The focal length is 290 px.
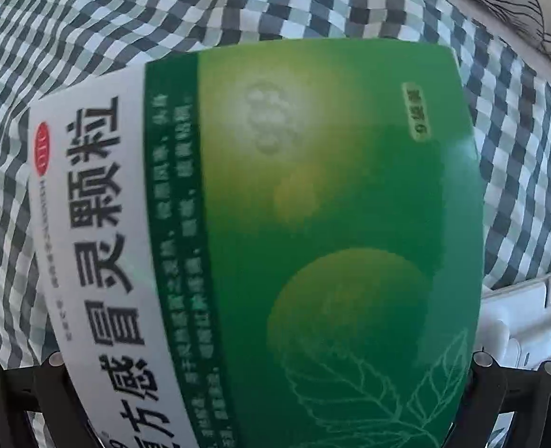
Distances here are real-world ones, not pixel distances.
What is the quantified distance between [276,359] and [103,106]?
54mm

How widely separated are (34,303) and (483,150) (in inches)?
9.97

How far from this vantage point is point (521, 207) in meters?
0.117

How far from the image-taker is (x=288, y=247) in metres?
0.044

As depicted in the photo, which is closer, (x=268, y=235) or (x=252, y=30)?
(x=268, y=235)

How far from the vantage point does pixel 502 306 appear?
0.388ft

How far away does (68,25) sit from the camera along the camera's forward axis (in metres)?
0.113

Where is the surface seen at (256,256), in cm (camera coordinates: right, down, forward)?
(-0.3, 0.5, 4.4)

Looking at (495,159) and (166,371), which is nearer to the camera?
(166,371)

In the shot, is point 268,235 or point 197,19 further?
point 197,19

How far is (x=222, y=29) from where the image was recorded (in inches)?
4.39

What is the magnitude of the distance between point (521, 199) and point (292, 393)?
15.5 cm

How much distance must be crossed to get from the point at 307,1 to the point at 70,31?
0.139 m

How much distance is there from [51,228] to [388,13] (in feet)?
0.533

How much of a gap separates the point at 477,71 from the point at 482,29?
0.123 feet

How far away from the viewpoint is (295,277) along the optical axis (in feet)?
0.146

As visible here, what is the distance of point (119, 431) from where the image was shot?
0.051 metres

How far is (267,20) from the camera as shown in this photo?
0.112 m

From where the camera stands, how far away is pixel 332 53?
0.041 metres

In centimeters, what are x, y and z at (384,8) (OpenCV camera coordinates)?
(5.6, -10.9, 11.1)

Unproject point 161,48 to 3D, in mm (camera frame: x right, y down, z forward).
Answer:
(-54, -83, 112)
